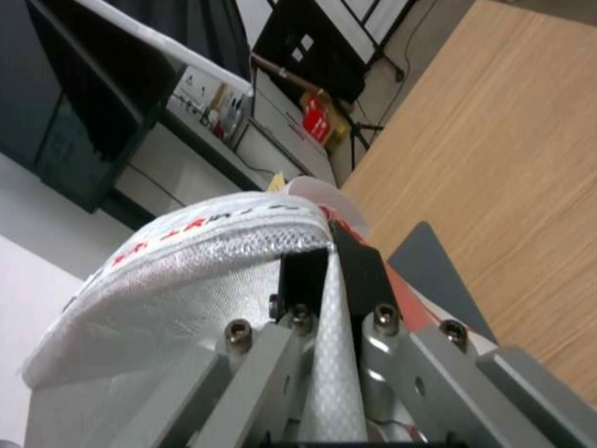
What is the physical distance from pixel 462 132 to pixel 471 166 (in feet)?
0.183

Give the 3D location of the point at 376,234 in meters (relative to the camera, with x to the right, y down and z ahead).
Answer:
(0.127, 0.014, 0.516)

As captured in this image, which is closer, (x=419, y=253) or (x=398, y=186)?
(x=419, y=253)

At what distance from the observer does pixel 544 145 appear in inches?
13.09

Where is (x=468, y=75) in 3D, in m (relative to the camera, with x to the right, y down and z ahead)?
(0.257, -0.168, 0.477)

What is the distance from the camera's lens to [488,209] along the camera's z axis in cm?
36.0

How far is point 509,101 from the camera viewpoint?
0.393 m

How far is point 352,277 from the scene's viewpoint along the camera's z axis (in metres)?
0.114

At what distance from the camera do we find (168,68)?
1.113 m

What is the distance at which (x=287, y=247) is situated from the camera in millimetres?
113

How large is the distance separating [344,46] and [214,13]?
1690mm

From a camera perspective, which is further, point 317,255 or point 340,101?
point 340,101

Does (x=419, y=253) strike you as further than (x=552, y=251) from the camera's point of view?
Yes

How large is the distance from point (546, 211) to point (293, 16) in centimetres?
234.1

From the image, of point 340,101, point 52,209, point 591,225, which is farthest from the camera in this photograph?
point 340,101

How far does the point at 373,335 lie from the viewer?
0.311ft

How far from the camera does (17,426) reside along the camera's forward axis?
624 millimetres

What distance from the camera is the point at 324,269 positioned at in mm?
114

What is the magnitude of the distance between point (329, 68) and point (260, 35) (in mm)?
569

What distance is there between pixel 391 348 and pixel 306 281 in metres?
0.035

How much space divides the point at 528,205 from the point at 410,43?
2230mm

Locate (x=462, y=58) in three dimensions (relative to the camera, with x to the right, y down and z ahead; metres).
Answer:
(0.264, -0.199, 0.504)

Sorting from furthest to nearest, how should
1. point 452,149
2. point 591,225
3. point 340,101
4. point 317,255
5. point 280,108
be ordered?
1. point 340,101
2. point 280,108
3. point 452,149
4. point 591,225
5. point 317,255
